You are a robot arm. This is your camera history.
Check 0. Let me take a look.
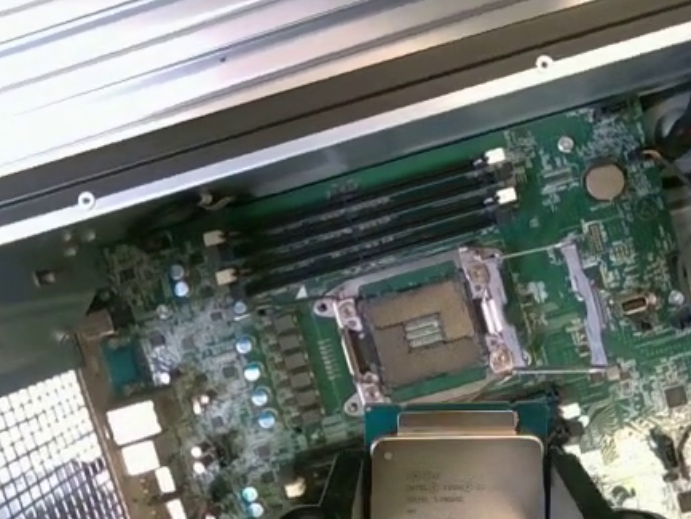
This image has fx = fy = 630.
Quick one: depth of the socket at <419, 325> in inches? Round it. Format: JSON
{"value_in": 13}
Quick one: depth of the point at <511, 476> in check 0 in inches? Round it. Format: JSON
{"value_in": 5}
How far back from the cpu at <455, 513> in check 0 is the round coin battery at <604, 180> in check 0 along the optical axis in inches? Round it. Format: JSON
{"value_in": 7}
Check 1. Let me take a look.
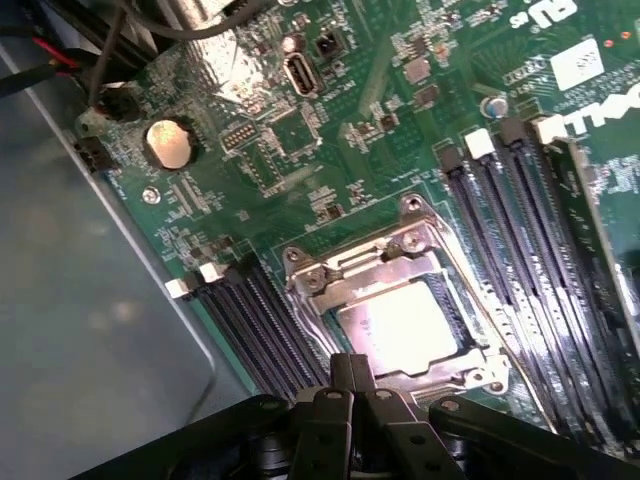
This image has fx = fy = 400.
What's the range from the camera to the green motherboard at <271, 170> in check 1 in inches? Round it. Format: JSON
{"value_in": 6}
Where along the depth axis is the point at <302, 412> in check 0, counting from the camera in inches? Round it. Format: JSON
{"value_in": 13}
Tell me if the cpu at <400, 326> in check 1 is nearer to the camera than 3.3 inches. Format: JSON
{"value": false}
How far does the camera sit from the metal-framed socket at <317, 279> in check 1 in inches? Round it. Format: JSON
{"value_in": 7}
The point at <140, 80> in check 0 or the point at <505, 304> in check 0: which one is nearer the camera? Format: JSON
{"value": "point at <505, 304> in check 0"}
